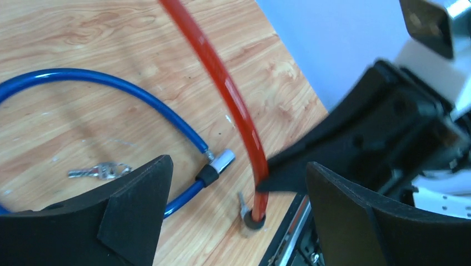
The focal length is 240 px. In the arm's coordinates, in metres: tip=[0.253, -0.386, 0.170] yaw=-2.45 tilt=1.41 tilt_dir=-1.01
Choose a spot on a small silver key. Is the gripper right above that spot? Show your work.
Small silver key: at (105, 171)
Going straight down, the gripper lands at: (149, 205)
Gap right in the picture: about -0.052 m
Gap up in the picture: about 0.025 m
Picture right, in the arm's axes = (cos(yaw), sin(yaw)) = (cos(-2.45), sin(-2.45)) = (-0.770, -0.638)
Picture up, in the arm's axes = (-sin(yaw), cos(yaw)) = (0.638, -0.770)
Move = gap right * picture right + gap up * picture up = -0.052 * (-0.770, -0.638) + 0.025 * (0.638, -0.770) = (0.056, 0.014) m
New position = tip + move = (0.253, -0.386) + (0.056, 0.014) = (0.309, -0.372) m
Length of the move = sqrt(0.056^2 + 0.014^2) = 0.058 m
Lined up (within 0.02 m)? 0.058 >= 0.02, so no
